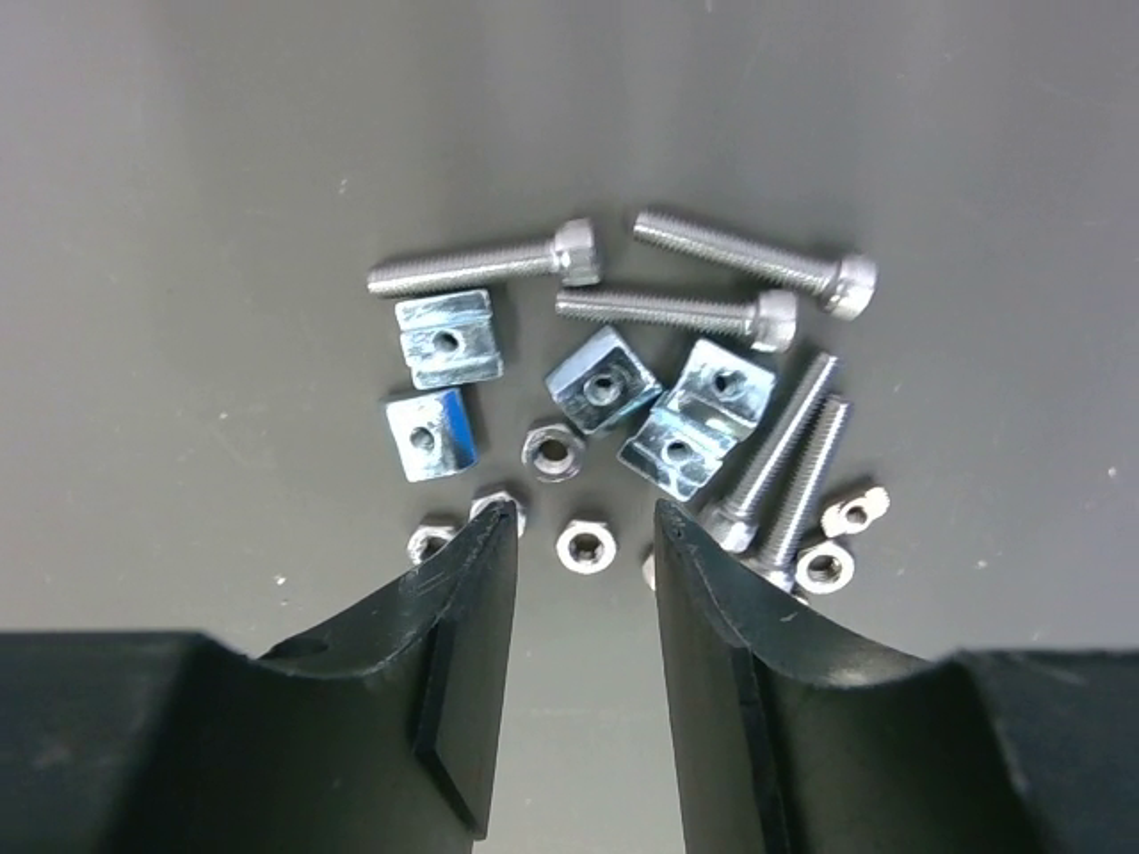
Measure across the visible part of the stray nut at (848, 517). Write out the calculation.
Real span ≈ 1.6 cm
Endpoints: (823, 527), (889, 501)
Span in pixels = √((889 - 823)² + (527 - 501)²) = 71 px
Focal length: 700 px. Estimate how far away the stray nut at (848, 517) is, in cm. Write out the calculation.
Distance = focal length × real span / span in pixels = 700 × 1.6 / 71 = 15.8 cm
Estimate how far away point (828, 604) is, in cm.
17.2
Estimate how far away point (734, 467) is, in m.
0.158
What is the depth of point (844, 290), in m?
0.135
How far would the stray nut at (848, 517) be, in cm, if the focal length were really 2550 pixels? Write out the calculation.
Distance = focal length × real span / span in pixels = 2550 × 1.6 / 71 = 57.5 cm
